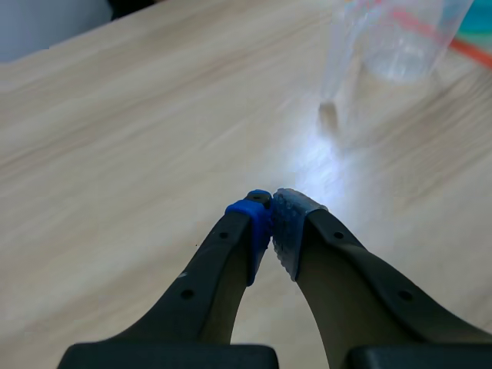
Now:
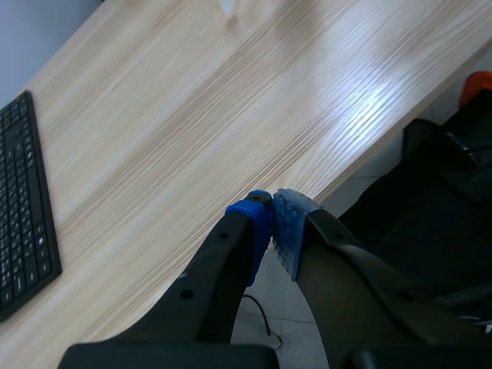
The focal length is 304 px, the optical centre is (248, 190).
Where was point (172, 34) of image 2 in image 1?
[235, 93]
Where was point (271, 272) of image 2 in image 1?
hidden
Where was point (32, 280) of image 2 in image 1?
out of view
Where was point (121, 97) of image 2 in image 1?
[149, 150]
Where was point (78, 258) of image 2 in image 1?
out of view
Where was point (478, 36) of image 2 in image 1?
out of view
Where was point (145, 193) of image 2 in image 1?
hidden
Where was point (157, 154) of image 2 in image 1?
hidden
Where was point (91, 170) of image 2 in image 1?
[81, 250]
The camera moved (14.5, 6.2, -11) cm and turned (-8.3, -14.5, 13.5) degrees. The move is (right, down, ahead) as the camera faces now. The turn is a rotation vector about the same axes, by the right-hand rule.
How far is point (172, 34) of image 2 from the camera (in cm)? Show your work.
In image 1: (235, 93)
Lens distortion: small
Corrected for the turn = (235, 93) rotated by (8.3, 14.5, -13.5) degrees = (284, 37)
Shift in x = 284 - 172 = 112 px
Pixels from centre = 284 - 248 = 36 px
Depth = (focal length * move right - pixels from centre * move ahead) / shift = (304 * 14.5 - 36 * (-11)) / 112 = (4408 - (-396)) / 112 = 4804 / 112 = 42.9 cm
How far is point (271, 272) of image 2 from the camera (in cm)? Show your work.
In image 1: hidden, so can't triangulate
Depth by eye ≈ 103.5 cm
